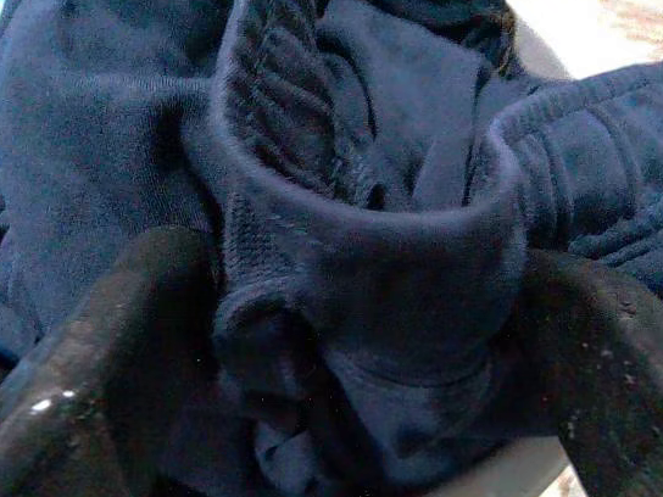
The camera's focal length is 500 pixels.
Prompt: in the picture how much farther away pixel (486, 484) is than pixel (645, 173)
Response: About 2.2cm.

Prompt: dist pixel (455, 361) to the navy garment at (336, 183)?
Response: About 4.2cm.

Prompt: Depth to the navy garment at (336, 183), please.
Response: About 10.2cm.

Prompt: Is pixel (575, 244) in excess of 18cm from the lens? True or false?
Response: False.

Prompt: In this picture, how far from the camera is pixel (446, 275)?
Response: About 7.0cm.

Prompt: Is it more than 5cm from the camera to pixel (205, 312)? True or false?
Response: True.

